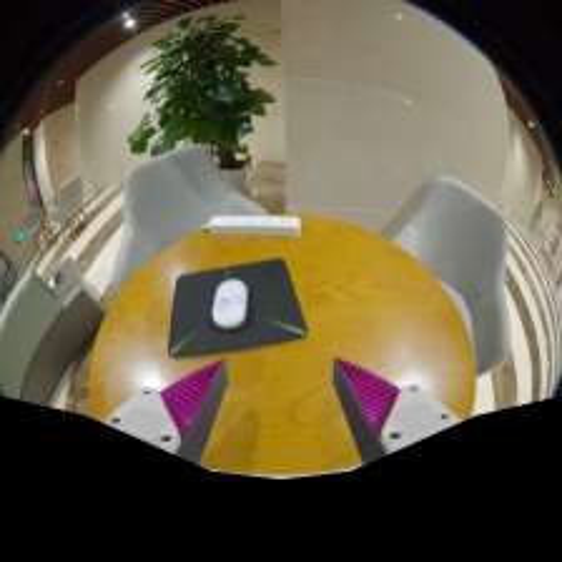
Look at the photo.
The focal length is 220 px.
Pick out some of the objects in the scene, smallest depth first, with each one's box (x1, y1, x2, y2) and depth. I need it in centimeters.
white computer mouse: [211, 278, 248, 329]; 38.7 cm
black mouse pad: [168, 258, 306, 356]; 39.8 cm
white power strip: [203, 216, 301, 238]; 54.6 cm
gray chair: [110, 146, 266, 291]; 94.9 cm

